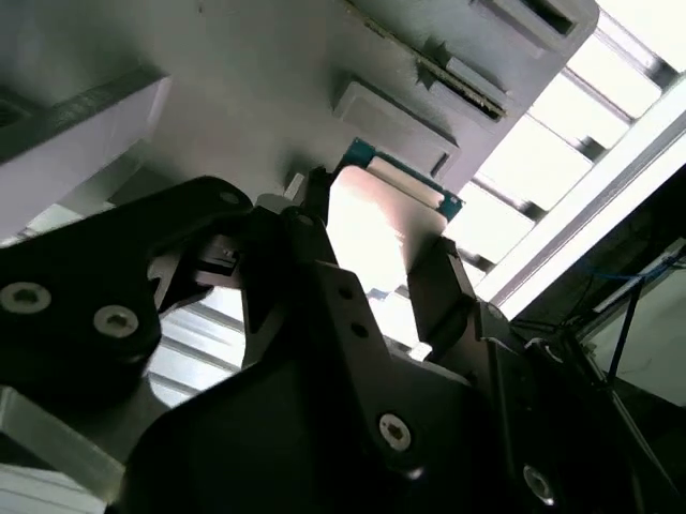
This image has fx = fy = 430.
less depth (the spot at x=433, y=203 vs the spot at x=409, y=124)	The spot at x=433, y=203.
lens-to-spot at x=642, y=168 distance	20.7 cm.
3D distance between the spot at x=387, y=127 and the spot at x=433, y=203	4.9 cm.
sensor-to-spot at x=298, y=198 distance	14.0 cm.
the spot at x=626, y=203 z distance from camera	21.7 cm.
